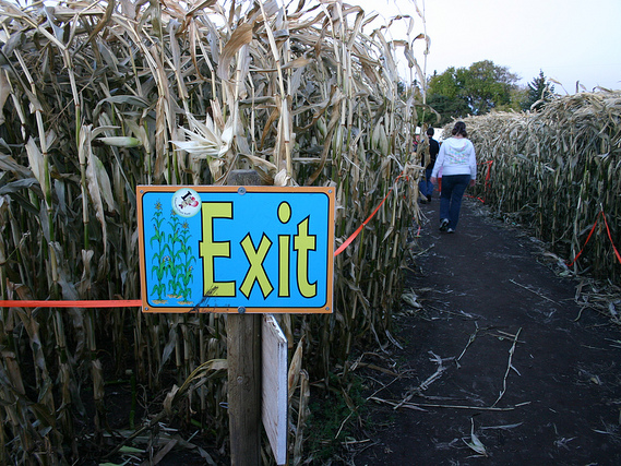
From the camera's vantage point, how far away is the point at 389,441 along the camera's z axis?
2.59 m

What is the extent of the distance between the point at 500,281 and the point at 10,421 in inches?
201

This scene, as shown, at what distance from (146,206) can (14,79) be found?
3.13ft

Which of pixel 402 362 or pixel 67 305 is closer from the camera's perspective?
pixel 67 305

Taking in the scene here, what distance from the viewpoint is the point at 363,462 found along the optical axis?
2416 millimetres

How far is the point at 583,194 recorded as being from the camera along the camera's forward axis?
5.58 m

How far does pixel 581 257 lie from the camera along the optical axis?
578cm

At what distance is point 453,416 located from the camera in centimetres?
284

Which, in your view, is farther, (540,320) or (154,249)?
(540,320)

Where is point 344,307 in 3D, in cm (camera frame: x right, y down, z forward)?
(23, 50, 297)

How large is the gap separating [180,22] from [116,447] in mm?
2238

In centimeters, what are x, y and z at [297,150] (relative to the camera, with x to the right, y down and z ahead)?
(-8, -50, 265)

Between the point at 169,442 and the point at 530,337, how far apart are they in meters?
3.20

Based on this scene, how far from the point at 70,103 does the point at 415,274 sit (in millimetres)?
4431

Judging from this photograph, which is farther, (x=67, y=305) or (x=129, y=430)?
(x=129, y=430)

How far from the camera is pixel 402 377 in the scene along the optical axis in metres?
3.26

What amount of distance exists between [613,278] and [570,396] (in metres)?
2.69

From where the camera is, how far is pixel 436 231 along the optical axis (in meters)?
8.03

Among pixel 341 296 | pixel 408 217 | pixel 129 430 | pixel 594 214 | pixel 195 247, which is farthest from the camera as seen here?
pixel 594 214

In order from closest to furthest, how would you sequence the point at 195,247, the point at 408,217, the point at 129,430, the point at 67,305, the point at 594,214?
the point at 195,247 < the point at 67,305 < the point at 129,430 < the point at 408,217 < the point at 594,214

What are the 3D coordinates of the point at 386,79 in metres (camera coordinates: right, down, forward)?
(0.56, -1.14, 3.28)

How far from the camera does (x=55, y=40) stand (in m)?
1.80

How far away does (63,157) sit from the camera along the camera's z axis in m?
2.38
